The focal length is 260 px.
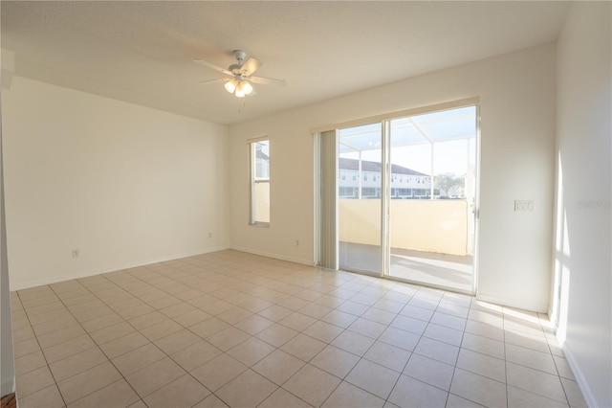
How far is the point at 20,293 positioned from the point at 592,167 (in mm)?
5906

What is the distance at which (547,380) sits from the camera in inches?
70.9

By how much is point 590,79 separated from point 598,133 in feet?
1.41

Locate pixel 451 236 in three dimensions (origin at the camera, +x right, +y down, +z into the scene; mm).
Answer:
(2640, 580, 4730)

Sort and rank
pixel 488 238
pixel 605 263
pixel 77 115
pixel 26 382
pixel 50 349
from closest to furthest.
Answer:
1. pixel 605 263
2. pixel 26 382
3. pixel 50 349
4. pixel 488 238
5. pixel 77 115

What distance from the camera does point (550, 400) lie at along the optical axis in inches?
64.1

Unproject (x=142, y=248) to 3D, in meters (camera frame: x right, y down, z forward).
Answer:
(-2.93, 0.80, 4.70)

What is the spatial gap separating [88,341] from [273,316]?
1632mm

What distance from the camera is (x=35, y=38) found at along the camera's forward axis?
2.59 m

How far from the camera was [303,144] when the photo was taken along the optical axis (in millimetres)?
4691

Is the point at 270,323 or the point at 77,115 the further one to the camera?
the point at 77,115

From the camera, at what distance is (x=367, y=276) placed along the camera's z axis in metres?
4.07

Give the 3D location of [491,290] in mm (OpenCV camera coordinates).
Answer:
(2148, 1004, 3033)

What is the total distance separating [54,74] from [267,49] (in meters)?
2.90

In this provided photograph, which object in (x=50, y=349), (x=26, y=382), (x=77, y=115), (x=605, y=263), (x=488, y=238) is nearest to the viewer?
(x=605, y=263)

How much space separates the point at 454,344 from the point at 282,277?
2424mm

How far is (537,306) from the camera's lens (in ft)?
9.18

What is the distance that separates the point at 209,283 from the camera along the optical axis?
12.4 feet

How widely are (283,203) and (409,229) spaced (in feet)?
8.24

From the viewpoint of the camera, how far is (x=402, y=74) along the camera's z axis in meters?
3.39

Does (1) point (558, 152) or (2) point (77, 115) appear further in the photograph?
(2) point (77, 115)

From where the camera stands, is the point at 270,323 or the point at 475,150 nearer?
the point at 270,323

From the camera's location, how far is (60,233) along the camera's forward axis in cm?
382
